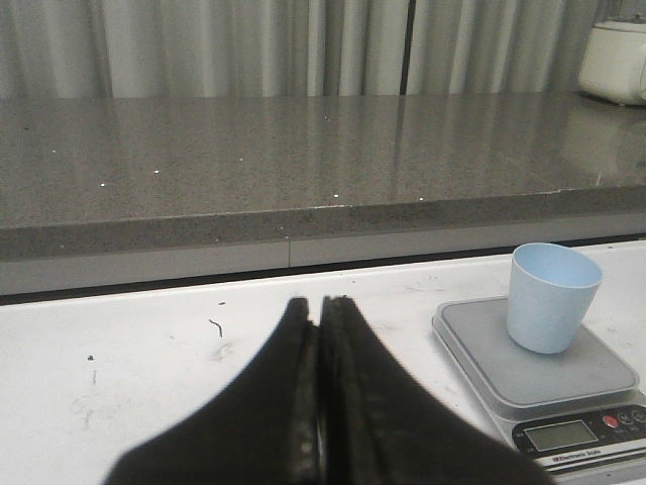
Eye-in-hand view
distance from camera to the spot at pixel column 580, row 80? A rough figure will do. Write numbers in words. Forty-nine inches
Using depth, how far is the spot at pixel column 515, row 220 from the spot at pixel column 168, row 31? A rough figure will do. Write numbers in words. Thirty-two inches
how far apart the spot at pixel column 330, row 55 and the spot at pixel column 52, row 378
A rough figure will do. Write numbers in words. Thirty-six inches
